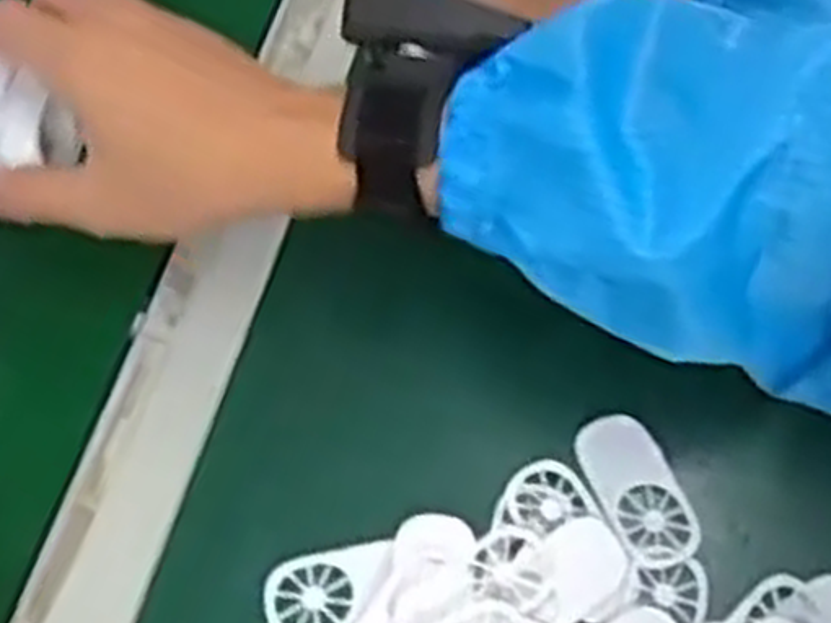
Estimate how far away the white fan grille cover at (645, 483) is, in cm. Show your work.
Edges: (596, 420), (682, 564)
Real size ≈ 6.0 cm
Apparent size = √((682 − 596)² + (564 − 420)²) = 168 px
Focal length ≈ 1290 px
Depth = focal length × real size ÷ apparent size = 1290 × 6.0 ÷ 168 = 46.1 cm
